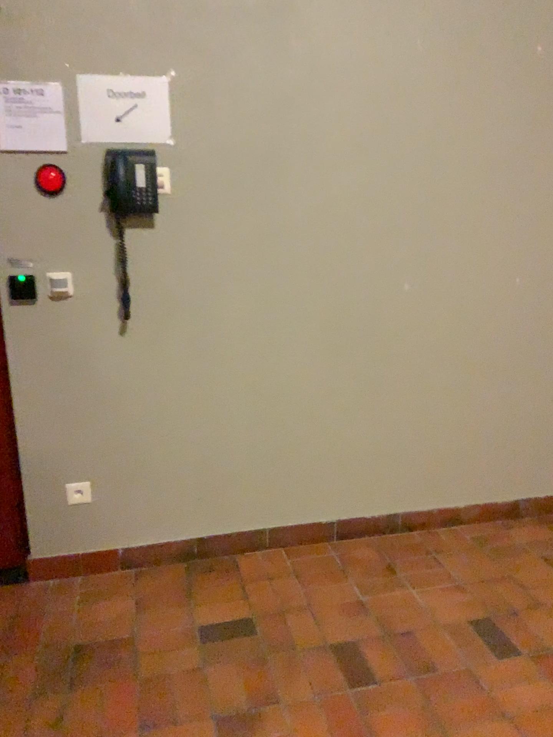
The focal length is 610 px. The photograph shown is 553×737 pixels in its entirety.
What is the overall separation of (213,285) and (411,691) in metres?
1.48

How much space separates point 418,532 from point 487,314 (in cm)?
99

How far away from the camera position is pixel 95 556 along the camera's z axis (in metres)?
2.40

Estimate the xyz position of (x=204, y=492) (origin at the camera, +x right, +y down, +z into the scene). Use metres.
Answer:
(-0.29, 0.53, 2.45)

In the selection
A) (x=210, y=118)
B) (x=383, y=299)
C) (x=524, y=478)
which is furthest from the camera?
(x=524, y=478)

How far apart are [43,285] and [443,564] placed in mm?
1857

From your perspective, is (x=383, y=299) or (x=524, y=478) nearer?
(x=383, y=299)

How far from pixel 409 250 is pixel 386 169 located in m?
0.32

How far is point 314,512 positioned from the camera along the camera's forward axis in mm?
2602

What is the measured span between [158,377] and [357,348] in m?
0.80

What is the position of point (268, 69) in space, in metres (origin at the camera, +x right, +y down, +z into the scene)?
(-0.03, -1.01, 2.11)

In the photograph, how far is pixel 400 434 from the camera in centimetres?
261

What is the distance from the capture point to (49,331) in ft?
7.05

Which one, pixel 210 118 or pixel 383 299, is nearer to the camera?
pixel 210 118

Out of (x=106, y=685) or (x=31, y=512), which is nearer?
(x=106, y=685)

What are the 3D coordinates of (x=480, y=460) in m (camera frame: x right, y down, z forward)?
(0.93, 0.45, 2.74)

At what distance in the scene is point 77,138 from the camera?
2021mm

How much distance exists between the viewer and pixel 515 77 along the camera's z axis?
2344 mm

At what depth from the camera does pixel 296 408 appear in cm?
246

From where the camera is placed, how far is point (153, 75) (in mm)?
2027

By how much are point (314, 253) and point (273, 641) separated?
4.53 ft

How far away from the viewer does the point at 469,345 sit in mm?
2582

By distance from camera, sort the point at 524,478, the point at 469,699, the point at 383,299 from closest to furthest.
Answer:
the point at 469,699 < the point at 383,299 < the point at 524,478
